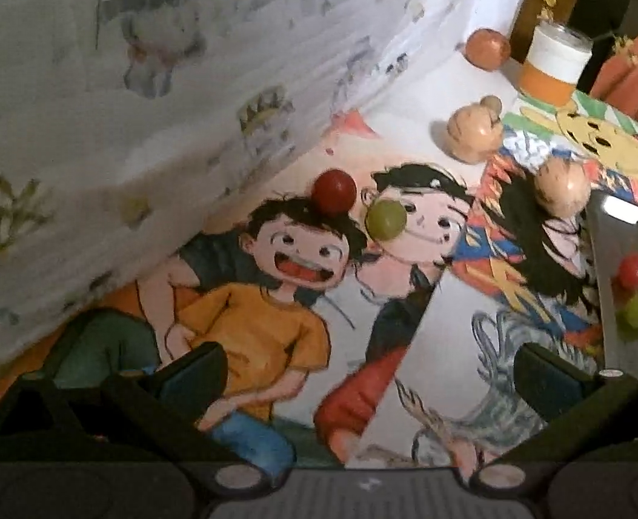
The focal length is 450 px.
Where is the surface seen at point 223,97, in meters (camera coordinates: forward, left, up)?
(0.184, 0.043, 0.069)

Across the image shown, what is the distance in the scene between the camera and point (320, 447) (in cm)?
19.0

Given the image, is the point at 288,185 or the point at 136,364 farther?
the point at 288,185

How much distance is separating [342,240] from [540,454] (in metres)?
0.230

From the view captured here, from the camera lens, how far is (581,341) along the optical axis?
0.826 feet

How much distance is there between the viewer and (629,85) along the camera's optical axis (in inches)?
26.53

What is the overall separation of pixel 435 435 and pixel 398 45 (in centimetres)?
30.9

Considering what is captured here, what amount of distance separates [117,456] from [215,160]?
159 mm

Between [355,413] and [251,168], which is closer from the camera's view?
[355,413]

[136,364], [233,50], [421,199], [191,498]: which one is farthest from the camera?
[421,199]

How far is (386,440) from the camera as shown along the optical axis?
19.5 centimetres

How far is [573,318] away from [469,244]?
90 millimetres

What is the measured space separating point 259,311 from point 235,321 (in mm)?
15

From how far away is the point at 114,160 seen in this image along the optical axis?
0.153 metres

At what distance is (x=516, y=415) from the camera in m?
0.209

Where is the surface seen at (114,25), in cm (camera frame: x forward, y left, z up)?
(11.9, 6.8, 7.3)

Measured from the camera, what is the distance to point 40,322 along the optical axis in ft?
0.532

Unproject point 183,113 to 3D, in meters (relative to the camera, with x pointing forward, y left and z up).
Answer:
(0.169, 0.055, 0.058)

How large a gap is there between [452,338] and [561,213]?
0.579 feet

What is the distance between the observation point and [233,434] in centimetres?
18.5

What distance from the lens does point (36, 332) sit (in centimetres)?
16.3

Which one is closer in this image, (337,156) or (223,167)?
(223,167)

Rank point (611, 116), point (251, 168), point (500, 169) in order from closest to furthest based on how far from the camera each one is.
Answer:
point (251, 168), point (500, 169), point (611, 116)
